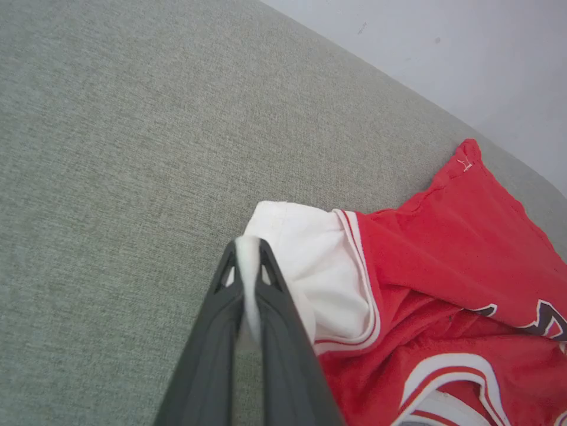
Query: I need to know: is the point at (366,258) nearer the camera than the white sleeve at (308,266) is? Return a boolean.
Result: False
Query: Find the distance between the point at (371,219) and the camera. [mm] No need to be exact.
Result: Around 199mm.
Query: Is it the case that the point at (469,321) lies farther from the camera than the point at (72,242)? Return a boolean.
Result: True
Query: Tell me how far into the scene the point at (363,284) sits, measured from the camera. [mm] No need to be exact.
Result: Around 153mm.
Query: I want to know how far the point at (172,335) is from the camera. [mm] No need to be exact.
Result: Around 134mm.
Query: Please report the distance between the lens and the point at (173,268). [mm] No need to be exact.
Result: Around 143mm.
